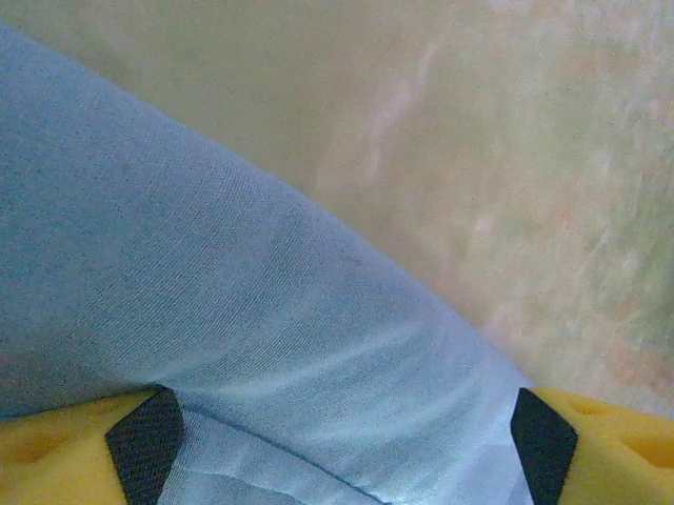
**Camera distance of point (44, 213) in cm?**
About 6.6 cm

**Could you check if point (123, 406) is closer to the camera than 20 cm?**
Yes

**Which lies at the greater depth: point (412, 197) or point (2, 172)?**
Point (412, 197)

